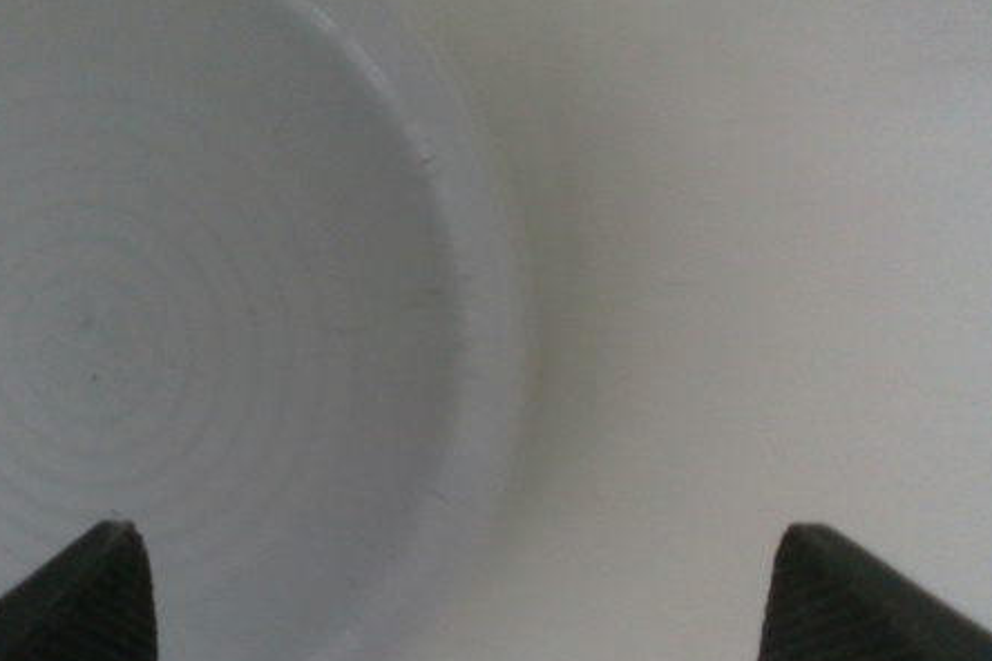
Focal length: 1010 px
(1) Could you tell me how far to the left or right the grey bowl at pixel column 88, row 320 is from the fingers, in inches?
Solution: Left: 3.0 inches
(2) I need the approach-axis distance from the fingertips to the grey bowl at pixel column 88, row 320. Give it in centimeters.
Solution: 11.2 centimeters
